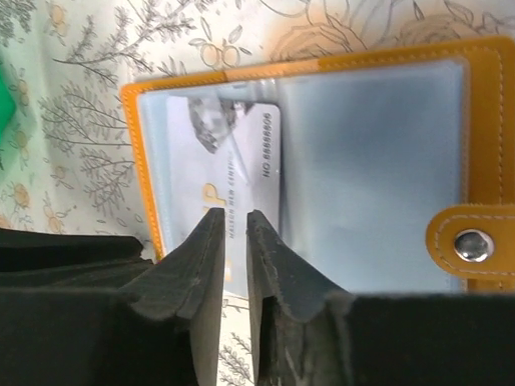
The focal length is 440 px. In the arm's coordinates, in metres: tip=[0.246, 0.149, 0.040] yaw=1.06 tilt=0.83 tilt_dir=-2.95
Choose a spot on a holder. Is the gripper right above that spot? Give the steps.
Holder: at (501, 100)
Going straight down, the gripper lands at: (276, 195)
Error right in the image ≈ 0.071 m
Error up in the image ≈ 0.042 m
Image right, in the arm's axes = (cos(yaw), sin(yaw)) = (cos(1.06), sin(1.06)) = (0.489, 0.872)
Image up, in the arm's axes = (-sin(yaw), cos(yaw)) = (-0.872, 0.489)
Move = error right × image right + error up × image up = 0.071 × (0.489, 0.872) + 0.042 × (-0.872, 0.489) = (-0.002, 0.082) m
New position = tip + move = (0.246, 0.149) + (-0.002, 0.082) = (0.244, 0.231) m
Length of the move = √((-0.002)² + 0.082²) = 0.082 m
Lined up (within 0.02 m)? 0.082 ≥ 0.02, so no
